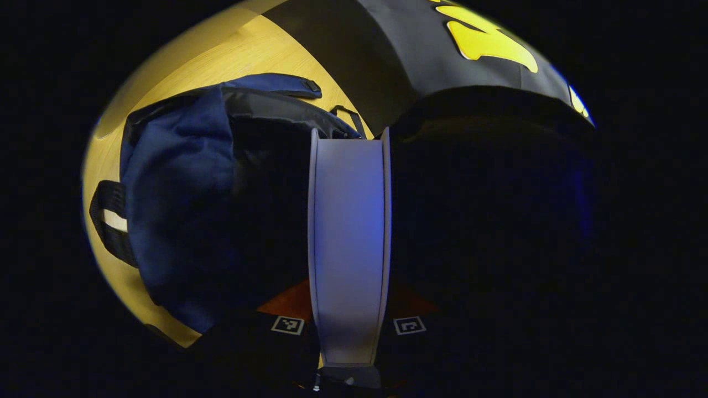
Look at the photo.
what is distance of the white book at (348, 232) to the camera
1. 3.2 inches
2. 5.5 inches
1
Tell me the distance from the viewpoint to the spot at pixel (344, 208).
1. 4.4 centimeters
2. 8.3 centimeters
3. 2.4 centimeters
2
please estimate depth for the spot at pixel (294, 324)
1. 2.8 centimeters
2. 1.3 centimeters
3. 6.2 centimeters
3
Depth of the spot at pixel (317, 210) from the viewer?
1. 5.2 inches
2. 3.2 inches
2
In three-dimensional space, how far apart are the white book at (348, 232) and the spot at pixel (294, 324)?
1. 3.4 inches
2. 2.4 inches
2
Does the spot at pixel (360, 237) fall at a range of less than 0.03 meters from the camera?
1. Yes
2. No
2
